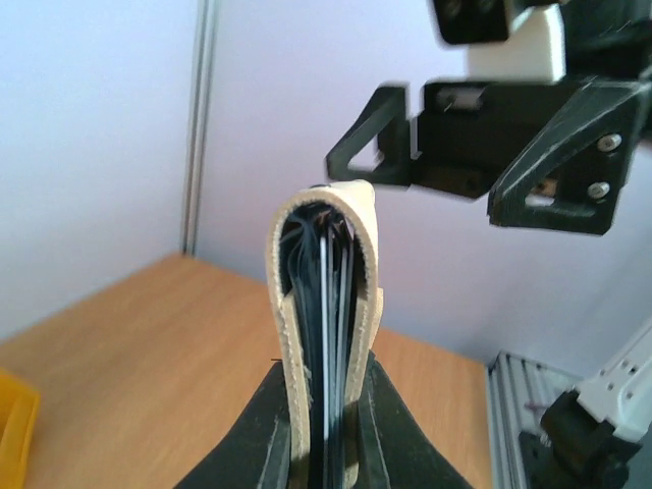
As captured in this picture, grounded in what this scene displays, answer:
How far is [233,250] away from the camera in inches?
35.88

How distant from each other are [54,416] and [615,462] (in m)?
0.65

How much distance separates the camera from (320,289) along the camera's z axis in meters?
0.07

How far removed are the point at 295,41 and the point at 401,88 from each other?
1.898 ft

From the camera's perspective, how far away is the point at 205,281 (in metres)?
0.82

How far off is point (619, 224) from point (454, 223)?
0.27 meters

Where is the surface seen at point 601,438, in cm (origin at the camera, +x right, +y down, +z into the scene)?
(30.2, 21.3, 42.8)

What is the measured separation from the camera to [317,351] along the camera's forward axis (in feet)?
0.23

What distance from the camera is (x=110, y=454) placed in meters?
0.45

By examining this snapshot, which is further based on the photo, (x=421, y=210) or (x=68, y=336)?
(x=421, y=210)

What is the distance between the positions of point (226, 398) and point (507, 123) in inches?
19.90

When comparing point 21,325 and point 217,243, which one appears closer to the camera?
point 21,325

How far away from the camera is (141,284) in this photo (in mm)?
766

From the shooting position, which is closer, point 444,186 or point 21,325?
point 444,186

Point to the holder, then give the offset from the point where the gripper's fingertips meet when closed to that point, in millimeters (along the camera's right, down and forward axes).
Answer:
(283,306), offset (-7, -23, -28)

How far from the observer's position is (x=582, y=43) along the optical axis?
0.761ft

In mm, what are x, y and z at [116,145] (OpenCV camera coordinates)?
(-344, -161, 661)

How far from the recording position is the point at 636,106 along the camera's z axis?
15.8 centimetres
